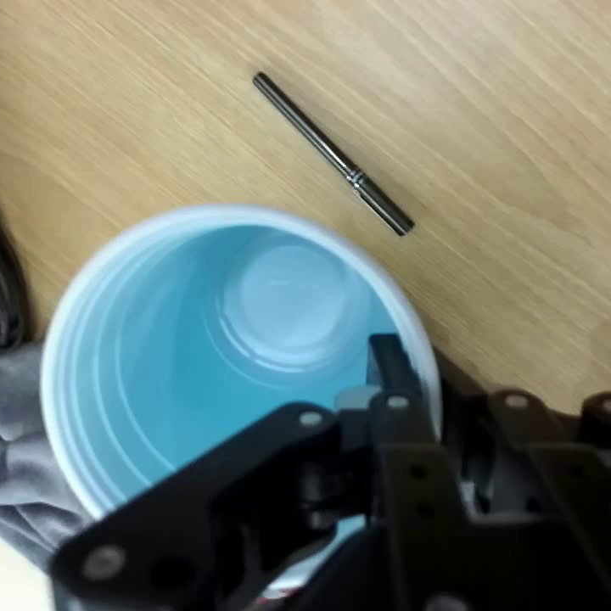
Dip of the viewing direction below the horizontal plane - 68 deg
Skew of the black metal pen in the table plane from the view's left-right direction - 44 deg
